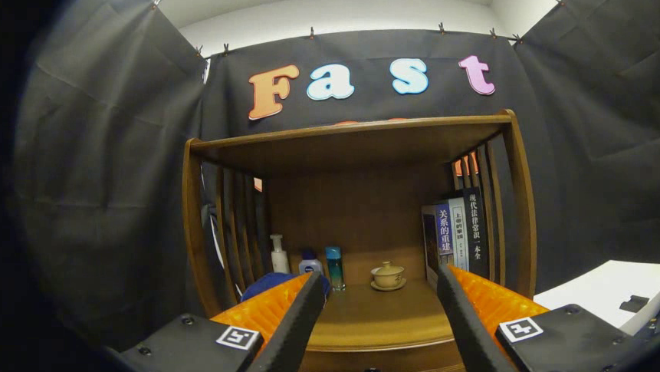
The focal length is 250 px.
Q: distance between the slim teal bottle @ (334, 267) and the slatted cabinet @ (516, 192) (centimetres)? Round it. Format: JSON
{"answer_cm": 55}

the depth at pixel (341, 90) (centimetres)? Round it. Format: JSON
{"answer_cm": 136}

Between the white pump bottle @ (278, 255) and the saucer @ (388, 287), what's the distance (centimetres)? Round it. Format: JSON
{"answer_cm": 34}

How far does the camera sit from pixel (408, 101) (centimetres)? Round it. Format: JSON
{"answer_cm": 129}

